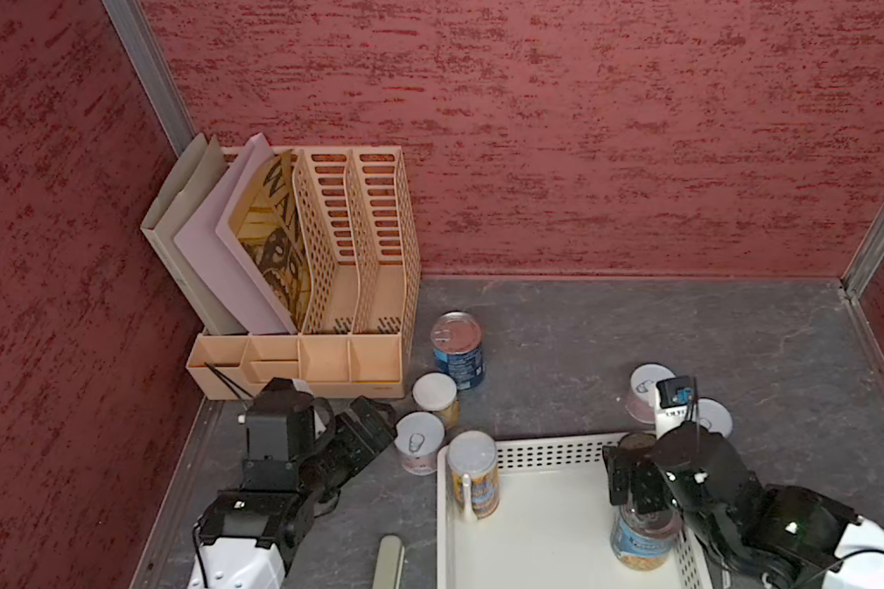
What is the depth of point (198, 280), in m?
0.94
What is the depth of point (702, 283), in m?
1.24
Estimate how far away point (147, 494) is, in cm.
92.3
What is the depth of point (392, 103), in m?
0.98
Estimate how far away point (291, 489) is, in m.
0.61
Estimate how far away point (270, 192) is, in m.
1.01
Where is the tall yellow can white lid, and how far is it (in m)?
(472, 452), 0.834 m
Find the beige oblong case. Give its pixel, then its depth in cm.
(391, 551), 85.7 cm
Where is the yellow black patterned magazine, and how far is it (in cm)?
(273, 227), 101.4 cm
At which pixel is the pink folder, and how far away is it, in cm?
(212, 241), 88.1 cm
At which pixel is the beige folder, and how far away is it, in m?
(204, 160), 0.966 m
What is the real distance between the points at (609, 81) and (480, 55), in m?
0.20
